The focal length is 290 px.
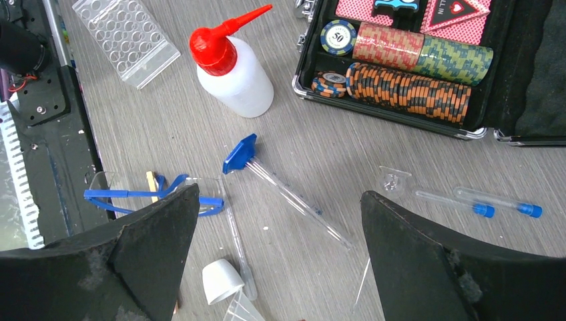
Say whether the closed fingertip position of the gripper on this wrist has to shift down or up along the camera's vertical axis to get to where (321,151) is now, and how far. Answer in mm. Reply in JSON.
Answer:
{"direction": "up", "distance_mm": 29}

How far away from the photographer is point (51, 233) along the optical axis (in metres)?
0.39

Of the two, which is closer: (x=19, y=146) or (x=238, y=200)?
(x=238, y=200)

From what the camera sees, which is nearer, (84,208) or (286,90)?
(286,90)

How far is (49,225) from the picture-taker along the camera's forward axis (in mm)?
393

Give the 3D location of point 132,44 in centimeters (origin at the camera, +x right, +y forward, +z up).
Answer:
(-19.4, 36.4, 14.9)

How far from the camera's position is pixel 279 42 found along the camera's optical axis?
14.47 inches

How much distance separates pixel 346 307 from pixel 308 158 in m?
0.18

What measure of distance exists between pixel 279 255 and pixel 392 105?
0.21 m

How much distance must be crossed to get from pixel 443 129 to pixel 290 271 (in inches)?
9.12

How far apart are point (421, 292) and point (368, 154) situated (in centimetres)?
26.6

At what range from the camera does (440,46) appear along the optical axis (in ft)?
0.95

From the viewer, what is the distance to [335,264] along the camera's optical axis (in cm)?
33.5

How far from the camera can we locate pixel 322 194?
0.34 meters

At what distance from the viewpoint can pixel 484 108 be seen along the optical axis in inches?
11.25

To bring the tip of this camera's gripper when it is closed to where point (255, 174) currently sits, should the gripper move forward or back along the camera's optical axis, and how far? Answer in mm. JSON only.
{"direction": "forward", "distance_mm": 205}

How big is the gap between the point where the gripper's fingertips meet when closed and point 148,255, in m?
0.07

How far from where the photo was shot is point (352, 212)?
33.7 cm

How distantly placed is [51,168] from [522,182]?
23.37 inches

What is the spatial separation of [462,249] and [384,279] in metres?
0.05

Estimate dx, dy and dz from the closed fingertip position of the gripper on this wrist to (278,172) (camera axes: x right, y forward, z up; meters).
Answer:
(-0.004, 0.205, 0.004)

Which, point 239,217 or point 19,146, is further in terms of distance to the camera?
point 19,146

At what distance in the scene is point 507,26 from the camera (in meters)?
0.29

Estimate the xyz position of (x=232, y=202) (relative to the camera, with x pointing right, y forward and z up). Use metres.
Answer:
(-0.065, 0.360, -0.051)

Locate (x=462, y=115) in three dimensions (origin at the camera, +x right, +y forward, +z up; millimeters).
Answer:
(179, 288, 46)

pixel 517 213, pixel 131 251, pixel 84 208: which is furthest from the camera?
pixel 84 208

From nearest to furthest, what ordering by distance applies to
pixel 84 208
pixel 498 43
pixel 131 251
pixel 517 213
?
pixel 131 251, pixel 498 43, pixel 517 213, pixel 84 208
